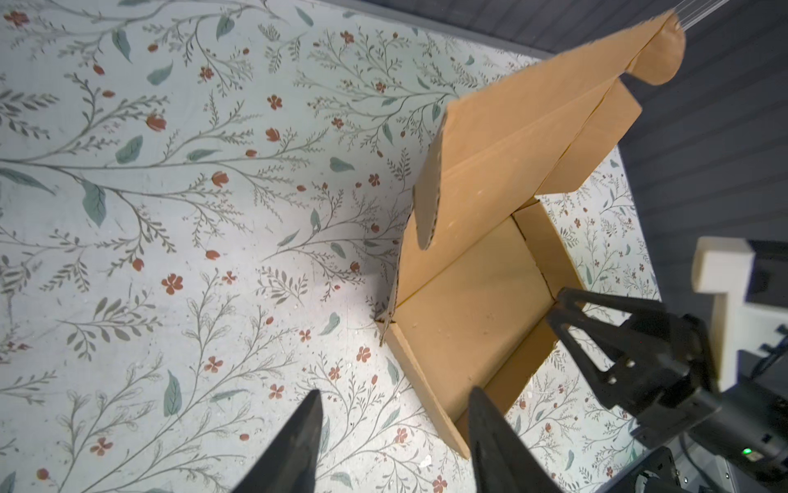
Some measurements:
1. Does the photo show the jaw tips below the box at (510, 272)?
Yes.
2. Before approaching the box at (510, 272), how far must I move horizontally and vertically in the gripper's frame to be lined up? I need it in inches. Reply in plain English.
Move 7.2 inches right and 5.4 inches down.
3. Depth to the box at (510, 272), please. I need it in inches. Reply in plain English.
About 16.8 inches.
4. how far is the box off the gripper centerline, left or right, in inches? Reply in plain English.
Just about 7.2 inches right.
